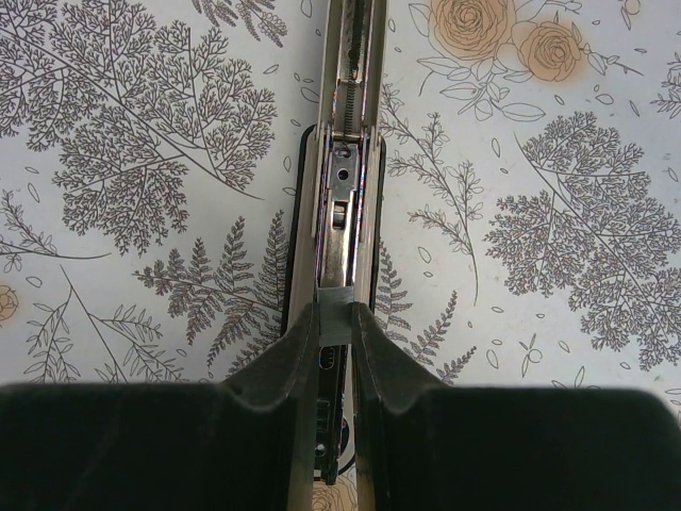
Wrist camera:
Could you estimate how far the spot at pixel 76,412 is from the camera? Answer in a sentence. It's about 3.2 cm away.
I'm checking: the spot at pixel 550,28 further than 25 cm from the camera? no
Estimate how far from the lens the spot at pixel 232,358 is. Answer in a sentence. It's 19.0 cm away.
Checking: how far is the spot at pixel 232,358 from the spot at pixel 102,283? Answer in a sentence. I get 6.6 cm.
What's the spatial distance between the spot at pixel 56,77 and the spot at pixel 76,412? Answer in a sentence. I get 20.0 cm.
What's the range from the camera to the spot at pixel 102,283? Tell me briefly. About 18.5 cm from the camera.
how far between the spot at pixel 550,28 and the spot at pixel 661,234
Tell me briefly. 11.1 cm or so.
